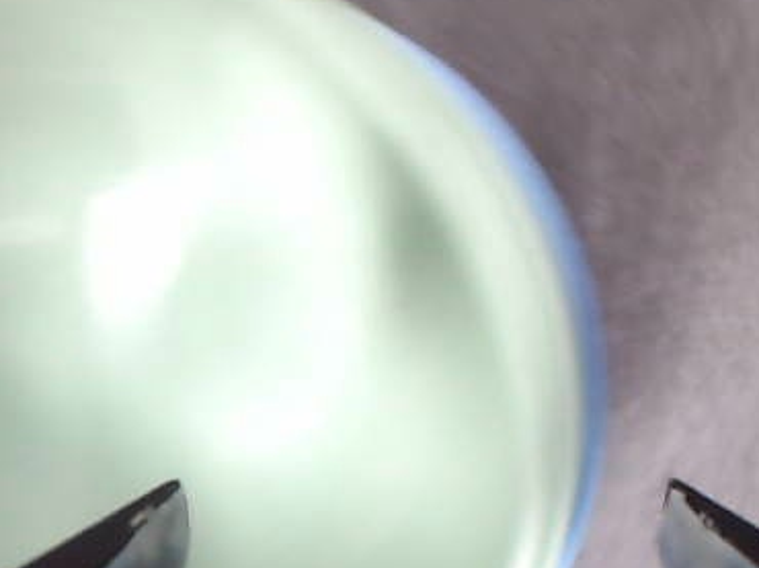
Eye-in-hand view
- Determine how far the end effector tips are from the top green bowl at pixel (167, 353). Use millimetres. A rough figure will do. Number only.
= 89
